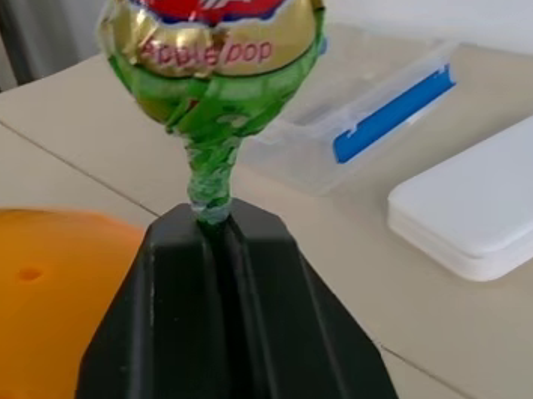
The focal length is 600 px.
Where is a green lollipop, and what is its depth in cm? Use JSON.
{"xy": [213, 24], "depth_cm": 7.1}
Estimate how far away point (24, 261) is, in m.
0.12
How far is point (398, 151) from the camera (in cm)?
42.8
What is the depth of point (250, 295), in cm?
7.0
